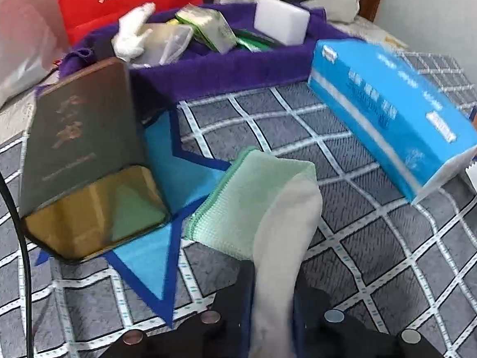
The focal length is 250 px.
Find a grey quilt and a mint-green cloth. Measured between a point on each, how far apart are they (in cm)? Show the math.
Grey quilt: pixel (430, 266), depth ≈ 14.9 cm
Mint-green cloth: pixel (224, 223), depth ≈ 13.2 cm
Offset in the image plane ≈ 14.2 cm
Depth offset = 14.9 - 13.2 = 1.7 cm
Total distance = sqrt(offset in the image plane^2 + depth offset^2) = sqrt(14.2^2 + 1.7^2) = 14.3 cm
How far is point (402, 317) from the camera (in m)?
0.131
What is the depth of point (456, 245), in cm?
16.3
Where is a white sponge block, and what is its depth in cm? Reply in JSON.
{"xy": [282, 21], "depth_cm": 26.3}
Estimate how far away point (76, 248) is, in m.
0.114
